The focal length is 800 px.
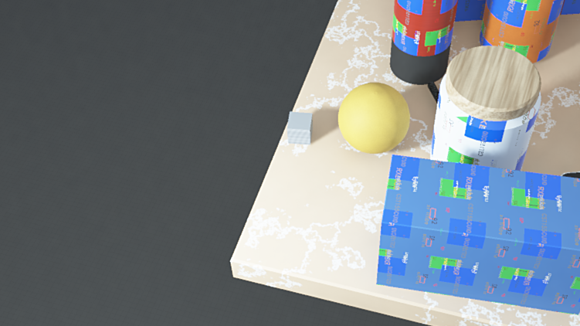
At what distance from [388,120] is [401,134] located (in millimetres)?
22

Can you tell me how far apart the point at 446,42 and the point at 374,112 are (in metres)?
0.13

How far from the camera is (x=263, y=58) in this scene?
207.8 centimetres

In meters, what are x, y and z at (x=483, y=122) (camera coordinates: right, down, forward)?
(0.158, -0.033, 0.647)

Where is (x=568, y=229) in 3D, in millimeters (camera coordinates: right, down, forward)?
(206, 49, 586)

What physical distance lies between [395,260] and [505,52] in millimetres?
202

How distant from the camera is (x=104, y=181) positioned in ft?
6.04

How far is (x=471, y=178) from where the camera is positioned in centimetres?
61.9

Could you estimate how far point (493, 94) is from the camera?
0.64 m

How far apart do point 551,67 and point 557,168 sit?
13.5cm

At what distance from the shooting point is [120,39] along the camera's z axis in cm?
214.7

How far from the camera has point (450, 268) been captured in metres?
0.63

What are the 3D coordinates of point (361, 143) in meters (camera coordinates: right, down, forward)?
(0.065, -0.018, 0.723)

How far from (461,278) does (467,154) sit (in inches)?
4.32

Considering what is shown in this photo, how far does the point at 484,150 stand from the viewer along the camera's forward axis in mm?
667

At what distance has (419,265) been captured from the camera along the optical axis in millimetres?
631

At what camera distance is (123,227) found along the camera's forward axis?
5.762ft

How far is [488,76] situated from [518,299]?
18.4 centimetres
